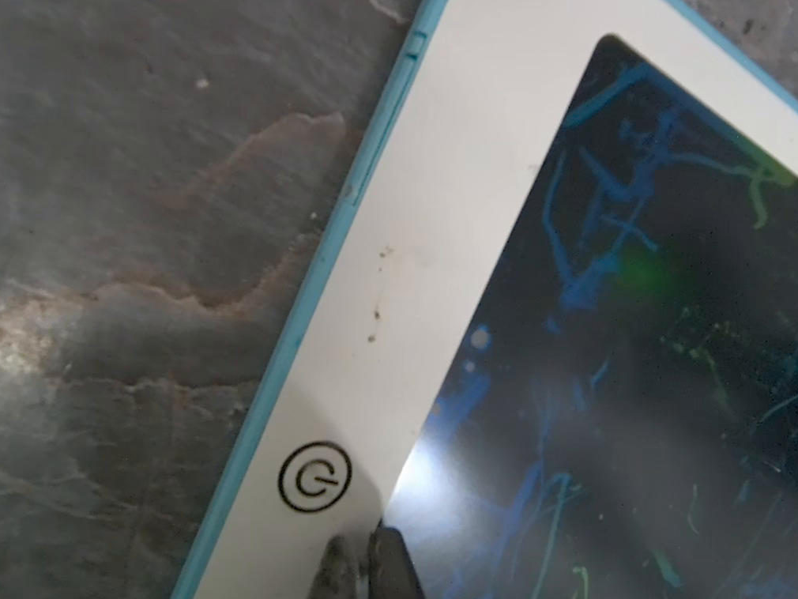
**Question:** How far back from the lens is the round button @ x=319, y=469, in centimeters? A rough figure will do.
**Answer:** 9 centimeters

